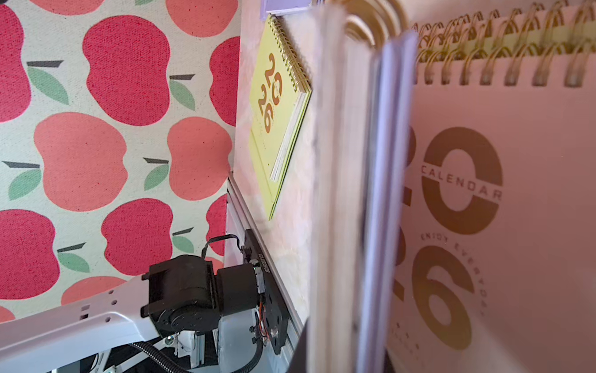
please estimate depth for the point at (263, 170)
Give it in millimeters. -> About 437 millimeters.
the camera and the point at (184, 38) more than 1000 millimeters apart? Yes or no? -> No
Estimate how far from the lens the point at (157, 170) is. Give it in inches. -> Maybe 26.6 inches.
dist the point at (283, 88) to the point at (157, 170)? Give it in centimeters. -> I'd say 44.2 centimeters.
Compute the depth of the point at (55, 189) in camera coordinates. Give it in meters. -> I'd say 0.625 meters.
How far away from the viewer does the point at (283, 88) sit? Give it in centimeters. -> The depth is 33.7 centimeters.
